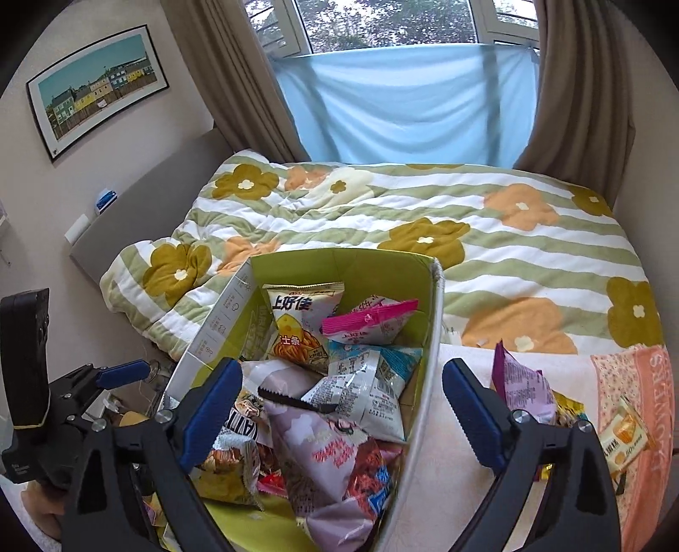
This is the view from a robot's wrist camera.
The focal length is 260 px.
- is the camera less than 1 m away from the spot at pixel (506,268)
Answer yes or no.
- Yes.
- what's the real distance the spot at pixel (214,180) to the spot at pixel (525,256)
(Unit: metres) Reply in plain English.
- Close to 1.125 m.
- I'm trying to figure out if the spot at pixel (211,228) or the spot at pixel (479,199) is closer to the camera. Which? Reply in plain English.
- I'd say the spot at pixel (479,199).
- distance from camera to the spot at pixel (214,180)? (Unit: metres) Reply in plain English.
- 0.932 m or so.
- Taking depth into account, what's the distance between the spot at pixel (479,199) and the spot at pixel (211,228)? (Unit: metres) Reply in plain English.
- Around 0.877 m.
